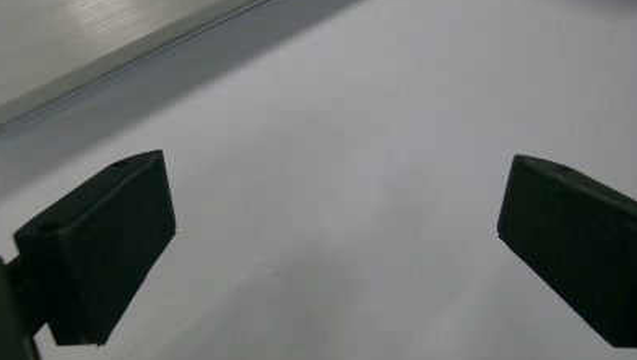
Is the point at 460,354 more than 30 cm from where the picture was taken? No
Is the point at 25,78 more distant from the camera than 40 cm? No
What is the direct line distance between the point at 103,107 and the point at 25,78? 3.9 cm
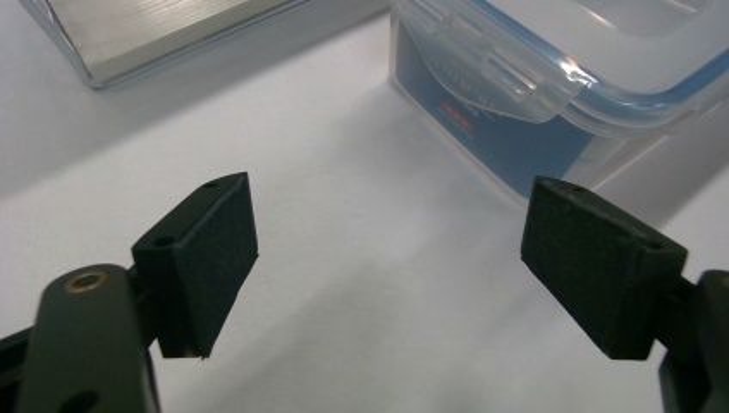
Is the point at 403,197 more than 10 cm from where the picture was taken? Yes
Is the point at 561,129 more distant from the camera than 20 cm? No
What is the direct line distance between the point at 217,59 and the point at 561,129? 18.1 cm
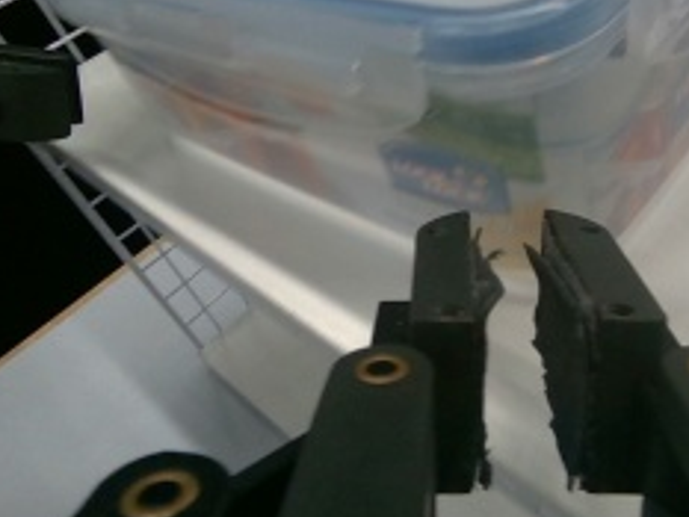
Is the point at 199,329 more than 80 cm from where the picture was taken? No
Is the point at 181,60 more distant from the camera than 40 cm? No
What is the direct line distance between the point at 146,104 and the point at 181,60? 8.5 cm
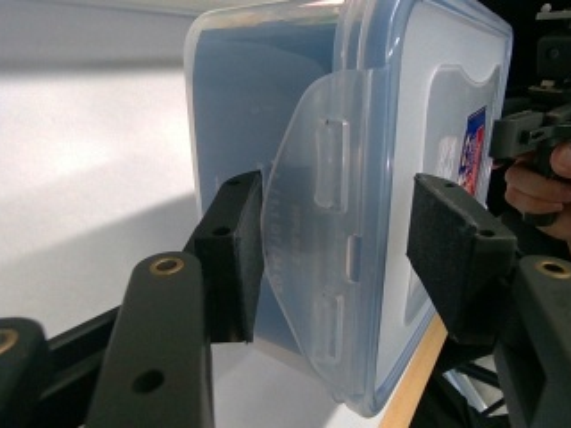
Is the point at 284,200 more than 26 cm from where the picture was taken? No
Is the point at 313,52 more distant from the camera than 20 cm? No
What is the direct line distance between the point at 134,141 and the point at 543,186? 28.3 cm
